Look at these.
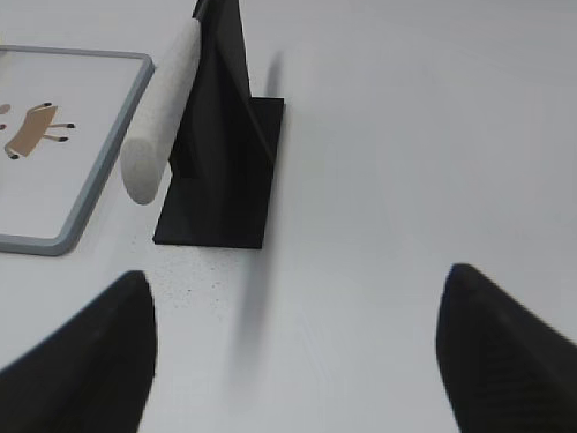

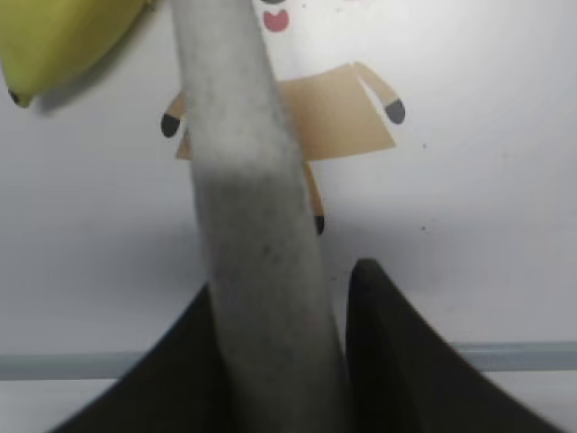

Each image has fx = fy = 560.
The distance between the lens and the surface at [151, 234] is 6.6 inches.
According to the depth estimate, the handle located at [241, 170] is 3.3 inches from the camera.
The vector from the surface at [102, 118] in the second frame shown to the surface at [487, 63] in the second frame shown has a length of 4.2 inches.
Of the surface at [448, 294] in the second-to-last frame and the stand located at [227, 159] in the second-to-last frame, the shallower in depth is the surface at [448, 294] in the second-to-last frame.
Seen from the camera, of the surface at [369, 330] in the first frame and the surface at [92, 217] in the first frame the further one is the surface at [92, 217] in the first frame.
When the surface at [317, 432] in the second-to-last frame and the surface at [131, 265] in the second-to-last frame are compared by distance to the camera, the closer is the surface at [317, 432] in the second-to-last frame.
